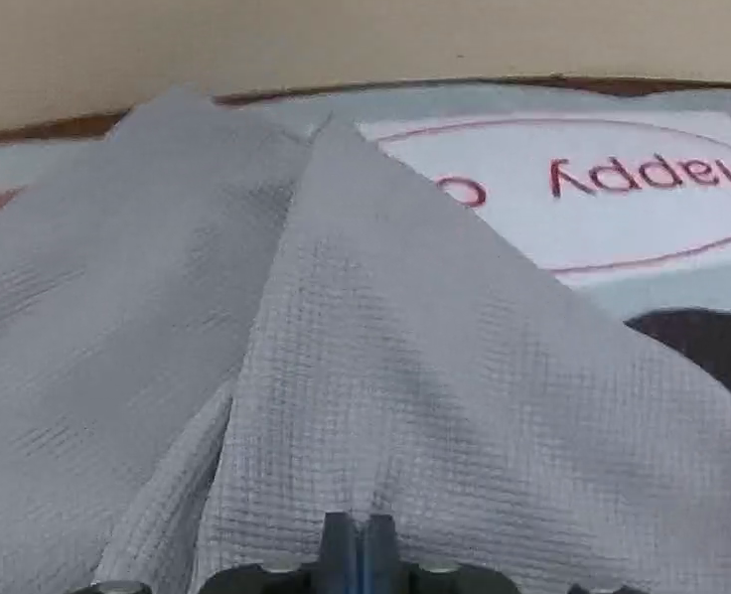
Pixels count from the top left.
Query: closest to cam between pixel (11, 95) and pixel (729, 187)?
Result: Of pixel (11, 95) and pixel (729, 187), the camera is closer to pixel (11, 95).
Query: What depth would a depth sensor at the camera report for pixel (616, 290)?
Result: From where the picture was taken, pixel (616, 290) is about 10.0 inches away.
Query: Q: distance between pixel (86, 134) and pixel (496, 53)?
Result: The segment joining pixel (86, 134) and pixel (496, 53) has a length of 7.2 inches.
